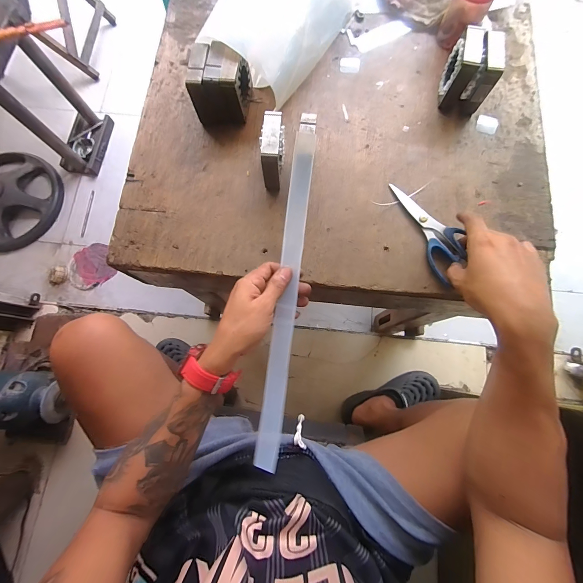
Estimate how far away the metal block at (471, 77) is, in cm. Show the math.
Opposite edges: (487, 28), (458, 116)
Actual size: about 13.9 cm
Size in the image = sqrt((487 - 458)^2 + (116 - 28)^2) = 93 px
Focal length: about 290 px
Depth = focal length * actual size / size in the image = 290 * 13.9 / 93 = 43.3 cm
